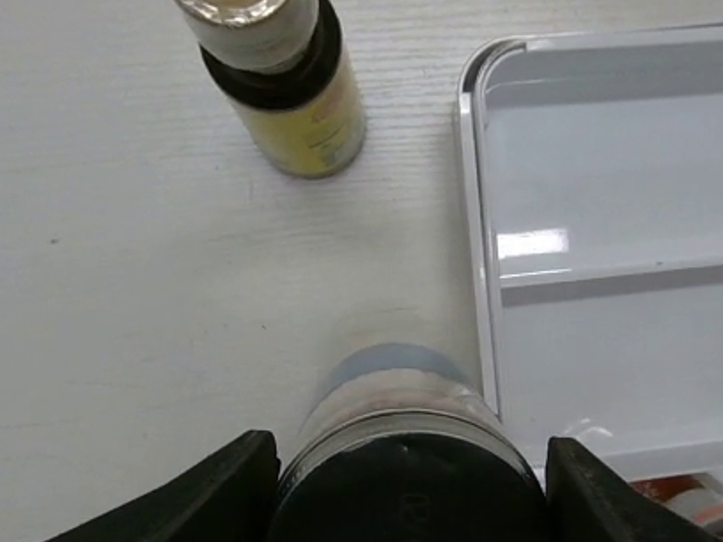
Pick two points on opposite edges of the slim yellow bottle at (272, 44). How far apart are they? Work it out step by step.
Actual span ≈ 3.6 cm
Edges: (211, 75), (336, 13)
Apparent span = √((336 - 211)² + (75 - 13)²) = 140 px
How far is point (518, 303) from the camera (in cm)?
28.8
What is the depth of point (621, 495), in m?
0.11
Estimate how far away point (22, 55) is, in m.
0.27
